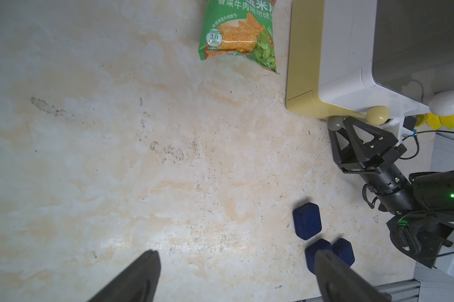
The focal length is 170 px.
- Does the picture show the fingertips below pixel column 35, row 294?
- No.
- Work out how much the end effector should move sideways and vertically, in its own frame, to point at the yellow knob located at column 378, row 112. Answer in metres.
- It's 0.22 metres to the right and 0.03 metres up.
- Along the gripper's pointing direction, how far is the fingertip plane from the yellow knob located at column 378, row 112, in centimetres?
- Close to 20 centimetres.
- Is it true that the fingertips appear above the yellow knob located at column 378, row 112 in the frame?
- No.
